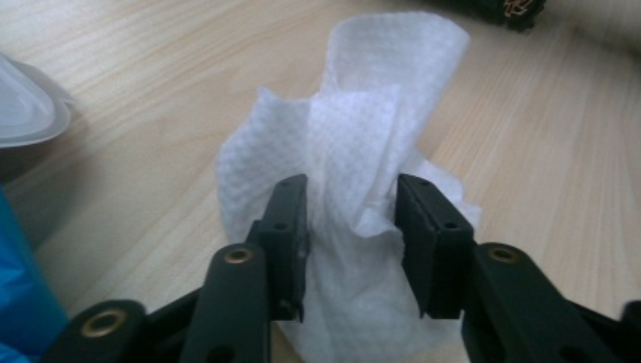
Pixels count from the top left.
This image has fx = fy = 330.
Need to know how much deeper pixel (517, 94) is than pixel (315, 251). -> Something like 8.8 centimeters.
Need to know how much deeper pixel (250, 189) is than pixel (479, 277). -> Something like 4.0 centimeters.
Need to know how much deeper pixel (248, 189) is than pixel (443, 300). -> Something like 3.1 centimeters.
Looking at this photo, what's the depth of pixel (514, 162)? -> About 15.2 centimeters from the camera.
